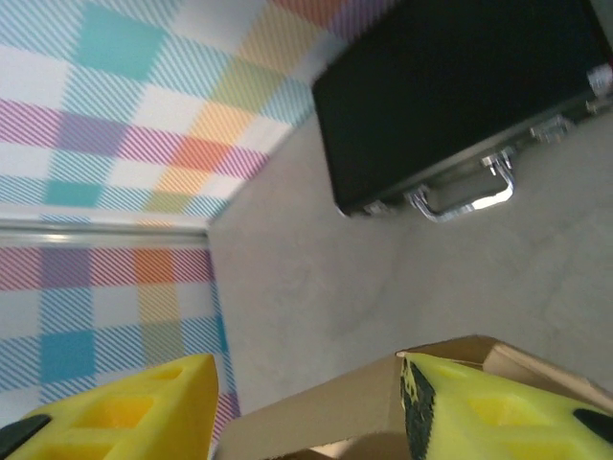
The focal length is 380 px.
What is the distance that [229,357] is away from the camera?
2.825ft

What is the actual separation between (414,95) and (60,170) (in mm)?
565

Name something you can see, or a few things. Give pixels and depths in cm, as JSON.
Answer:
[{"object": "case", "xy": [450, 86], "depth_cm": 36.0}]

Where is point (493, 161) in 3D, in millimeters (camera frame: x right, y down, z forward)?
(185, -67, 361)

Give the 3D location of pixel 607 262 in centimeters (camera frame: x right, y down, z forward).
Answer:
(25.8, 2.6, 31.5)

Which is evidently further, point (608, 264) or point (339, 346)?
point (339, 346)

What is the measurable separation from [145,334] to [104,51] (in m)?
0.559

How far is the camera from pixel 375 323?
0.506 m

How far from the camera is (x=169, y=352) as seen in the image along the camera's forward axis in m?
0.798

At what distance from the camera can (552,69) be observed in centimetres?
29.4

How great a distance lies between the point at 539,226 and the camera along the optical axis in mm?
356

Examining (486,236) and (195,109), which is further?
(195,109)

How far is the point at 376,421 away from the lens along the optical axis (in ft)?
0.529

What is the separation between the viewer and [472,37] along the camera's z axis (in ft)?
1.131

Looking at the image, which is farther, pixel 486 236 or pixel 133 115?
pixel 133 115

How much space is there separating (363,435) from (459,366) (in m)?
0.102

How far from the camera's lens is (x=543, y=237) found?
35.3 cm

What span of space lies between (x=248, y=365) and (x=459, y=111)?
60.6cm
